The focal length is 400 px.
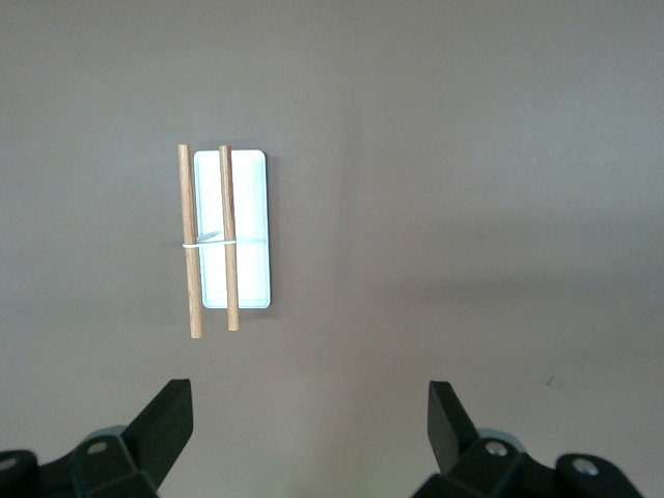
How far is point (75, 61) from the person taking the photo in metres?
0.574

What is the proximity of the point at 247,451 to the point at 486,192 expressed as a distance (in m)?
0.561

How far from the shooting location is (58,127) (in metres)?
0.589

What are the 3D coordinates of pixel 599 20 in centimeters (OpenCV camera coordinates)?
(36.2, -32.0, 54.8)

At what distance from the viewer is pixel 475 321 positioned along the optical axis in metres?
0.618

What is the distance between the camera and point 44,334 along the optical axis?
0.639 meters

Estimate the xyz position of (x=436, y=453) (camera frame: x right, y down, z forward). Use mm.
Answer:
(34, 68, 135)

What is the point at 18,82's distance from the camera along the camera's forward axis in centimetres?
58.0

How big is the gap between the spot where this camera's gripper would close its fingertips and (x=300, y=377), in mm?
496

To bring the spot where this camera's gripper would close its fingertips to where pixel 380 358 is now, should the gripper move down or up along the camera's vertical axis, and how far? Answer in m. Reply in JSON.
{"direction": "down", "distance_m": 0.103}

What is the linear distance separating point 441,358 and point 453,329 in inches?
1.99

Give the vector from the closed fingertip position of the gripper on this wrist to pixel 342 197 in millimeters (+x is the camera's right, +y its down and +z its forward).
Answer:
(22, -145, 430)

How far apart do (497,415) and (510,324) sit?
0.153m

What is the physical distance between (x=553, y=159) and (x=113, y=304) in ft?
2.300

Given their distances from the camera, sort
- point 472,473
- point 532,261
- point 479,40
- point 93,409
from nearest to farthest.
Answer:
point 472,473, point 479,40, point 532,261, point 93,409

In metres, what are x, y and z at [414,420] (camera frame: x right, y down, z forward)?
(0.128, 0.270, 0.646)

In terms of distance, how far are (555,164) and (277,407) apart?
0.564m

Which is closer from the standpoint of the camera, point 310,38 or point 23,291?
point 310,38

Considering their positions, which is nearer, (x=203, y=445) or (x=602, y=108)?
(x=602, y=108)

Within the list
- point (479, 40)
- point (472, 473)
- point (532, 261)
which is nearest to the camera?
point (472, 473)

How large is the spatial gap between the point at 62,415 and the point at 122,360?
147 millimetres

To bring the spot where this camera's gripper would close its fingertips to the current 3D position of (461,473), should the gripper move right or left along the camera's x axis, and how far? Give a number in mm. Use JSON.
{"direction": "right", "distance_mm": 40}

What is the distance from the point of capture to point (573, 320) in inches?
24.17

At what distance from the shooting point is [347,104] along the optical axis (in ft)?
1.882

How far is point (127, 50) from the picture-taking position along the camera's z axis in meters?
0.570

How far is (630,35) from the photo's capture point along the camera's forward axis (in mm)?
550
